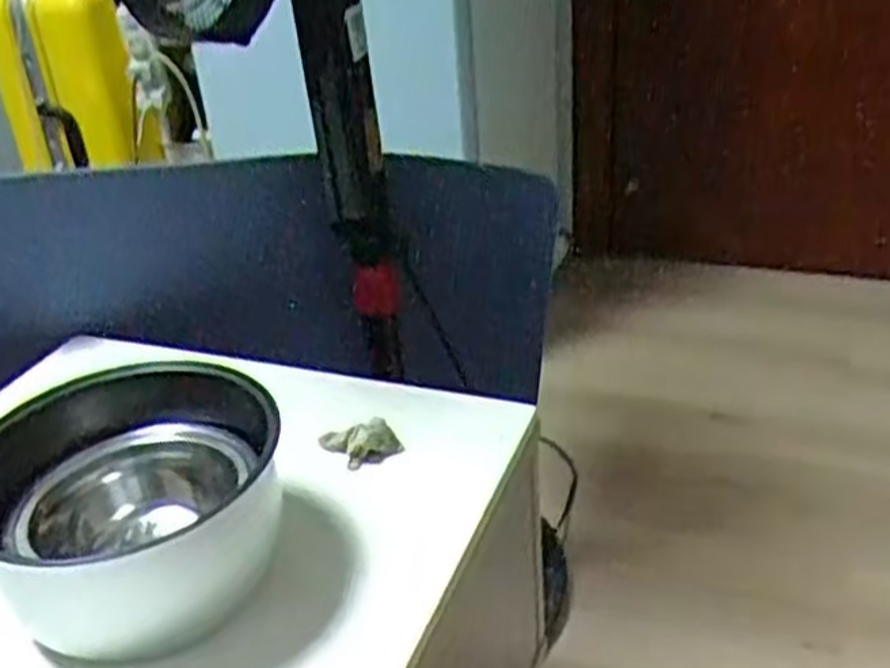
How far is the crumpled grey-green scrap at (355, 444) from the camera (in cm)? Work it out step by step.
Edge pixels: (325, 450), (392, 429)
Actual size: about 5.6 cm
Size in the image = sqrt((392 - 325)^2 + (450 - 429)^2) = 70 px
Focal length: about 940 px
Distance from the camera = focal length * actual size / size in the image = 940 * 5.6 / 70 = 75.2 cm
